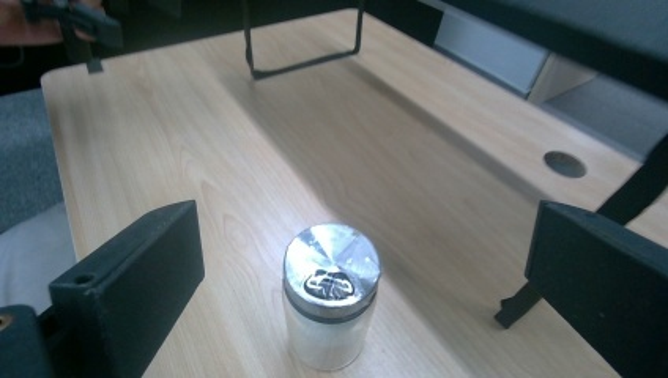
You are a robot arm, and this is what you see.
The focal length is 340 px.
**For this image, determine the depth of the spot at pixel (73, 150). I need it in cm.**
49.6 cm

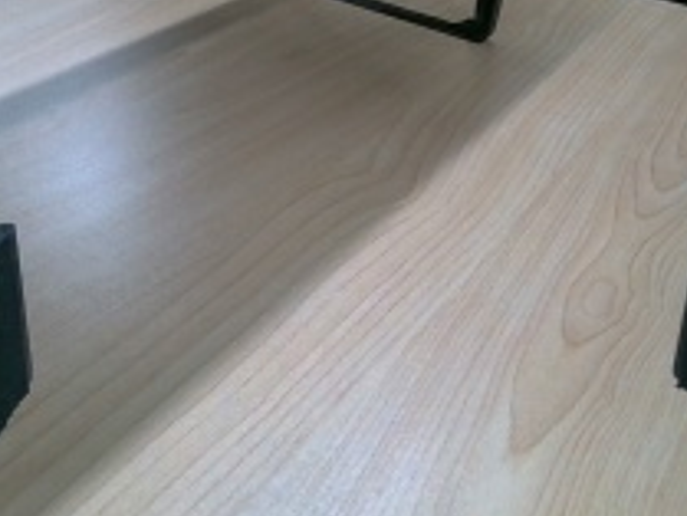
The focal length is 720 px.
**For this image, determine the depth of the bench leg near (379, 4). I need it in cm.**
52.1 cm

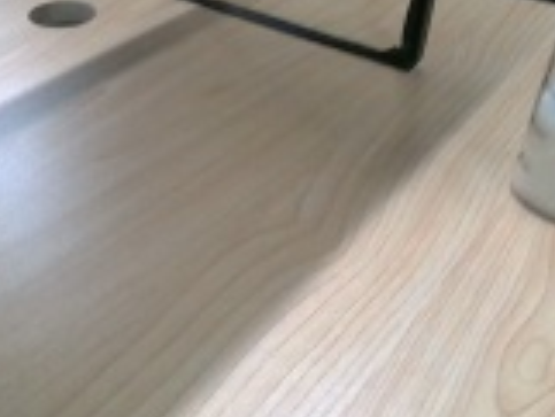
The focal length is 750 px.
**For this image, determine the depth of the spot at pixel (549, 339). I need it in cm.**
32.3 cm

